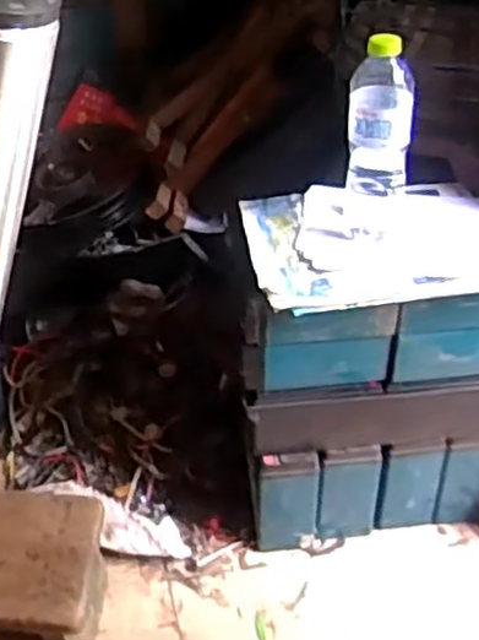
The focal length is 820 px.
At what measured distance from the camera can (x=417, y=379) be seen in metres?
0.988

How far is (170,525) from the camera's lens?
3.749 ft

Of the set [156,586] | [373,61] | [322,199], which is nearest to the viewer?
[373,61]

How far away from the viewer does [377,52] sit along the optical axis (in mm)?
812

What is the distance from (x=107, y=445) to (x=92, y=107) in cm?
56.4

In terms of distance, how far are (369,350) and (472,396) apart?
16.1 cm

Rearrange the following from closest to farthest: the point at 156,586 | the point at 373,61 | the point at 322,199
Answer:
the point at 373,61 → the point at 322,199 → the point at 156,586

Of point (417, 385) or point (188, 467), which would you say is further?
point (188, 467)

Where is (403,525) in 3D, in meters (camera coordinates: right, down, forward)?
(0.221, 0.275, 1.187)

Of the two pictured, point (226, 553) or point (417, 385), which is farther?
point (226, 553)

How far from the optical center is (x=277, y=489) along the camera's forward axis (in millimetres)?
1073

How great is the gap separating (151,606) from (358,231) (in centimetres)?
53.7

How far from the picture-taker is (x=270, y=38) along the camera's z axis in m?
1.126

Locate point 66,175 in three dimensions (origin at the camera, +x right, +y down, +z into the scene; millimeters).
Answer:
(-270, -224, 1252)

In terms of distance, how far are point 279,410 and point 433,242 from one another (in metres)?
0.261

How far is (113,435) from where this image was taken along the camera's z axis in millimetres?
1212

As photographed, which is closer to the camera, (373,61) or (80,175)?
(373,61)

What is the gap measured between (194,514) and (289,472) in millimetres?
174

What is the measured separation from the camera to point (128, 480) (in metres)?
1.179

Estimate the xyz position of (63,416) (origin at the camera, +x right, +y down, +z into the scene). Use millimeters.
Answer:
(-269, 144, 1262)

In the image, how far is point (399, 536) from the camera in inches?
46.48

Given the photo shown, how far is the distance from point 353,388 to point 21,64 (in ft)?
2.729

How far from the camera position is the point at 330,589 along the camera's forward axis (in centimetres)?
112.6
